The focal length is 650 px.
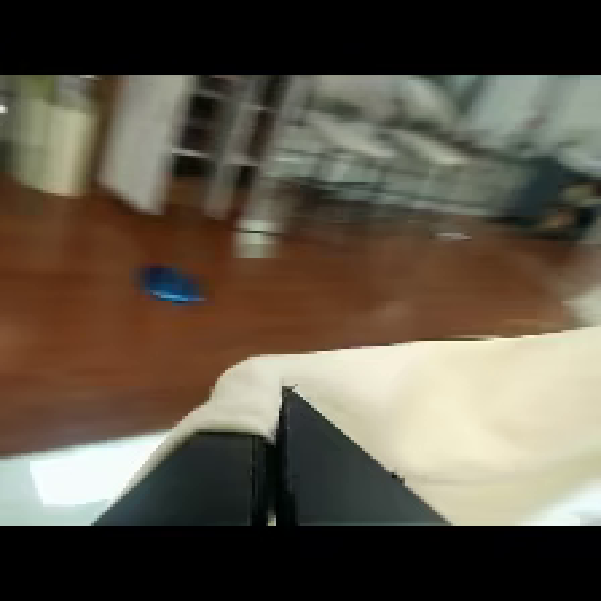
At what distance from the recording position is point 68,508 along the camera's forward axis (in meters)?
0.739

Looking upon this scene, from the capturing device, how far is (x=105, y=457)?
81.9 centimetres

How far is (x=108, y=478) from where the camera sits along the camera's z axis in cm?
79.3

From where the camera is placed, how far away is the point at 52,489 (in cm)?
75.1

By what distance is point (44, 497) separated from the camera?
29.10 inches

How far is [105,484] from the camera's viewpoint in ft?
2.577

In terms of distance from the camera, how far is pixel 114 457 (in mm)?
824
